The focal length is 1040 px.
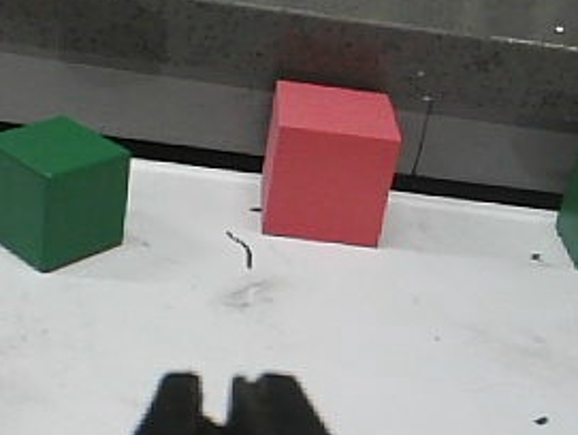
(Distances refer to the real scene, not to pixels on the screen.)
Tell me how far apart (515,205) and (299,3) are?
0.17 m

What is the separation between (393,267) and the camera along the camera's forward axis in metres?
0.52

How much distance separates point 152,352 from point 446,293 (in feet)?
0.50

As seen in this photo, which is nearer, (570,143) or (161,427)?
(161,427)

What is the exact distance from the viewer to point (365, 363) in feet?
1.44

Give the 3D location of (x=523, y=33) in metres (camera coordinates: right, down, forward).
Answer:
(0.126, -0.099, 0.569)

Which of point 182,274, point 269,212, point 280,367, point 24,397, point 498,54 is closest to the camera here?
point 24,397

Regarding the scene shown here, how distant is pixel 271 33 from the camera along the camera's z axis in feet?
1.80

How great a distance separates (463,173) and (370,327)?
0.16 m

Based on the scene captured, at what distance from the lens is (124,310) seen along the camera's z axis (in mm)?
445

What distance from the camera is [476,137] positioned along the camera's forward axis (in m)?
0.58

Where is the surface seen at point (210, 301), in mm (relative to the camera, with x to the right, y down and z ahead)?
(-35, 37, 462)

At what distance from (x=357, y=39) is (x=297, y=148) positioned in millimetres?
85

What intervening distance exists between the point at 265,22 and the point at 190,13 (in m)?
0.04

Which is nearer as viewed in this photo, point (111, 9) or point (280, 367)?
point (280, 367)

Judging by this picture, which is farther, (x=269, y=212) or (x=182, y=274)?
(x=269, y=212)

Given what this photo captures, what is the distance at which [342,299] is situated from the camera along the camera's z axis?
0.48m

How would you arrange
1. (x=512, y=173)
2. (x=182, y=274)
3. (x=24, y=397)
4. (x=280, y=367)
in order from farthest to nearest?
1. (x=512, y=173)
2. (x=182, y=274)
3. (x=280, y=367)
4. (x=24, y=397)

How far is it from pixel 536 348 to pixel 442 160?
15.2 centimetres

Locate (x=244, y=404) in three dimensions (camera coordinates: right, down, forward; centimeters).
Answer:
(-0.5, 2.0, 11.1)

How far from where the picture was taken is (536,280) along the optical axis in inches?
20.75

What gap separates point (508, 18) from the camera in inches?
23.23

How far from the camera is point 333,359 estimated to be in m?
0.44
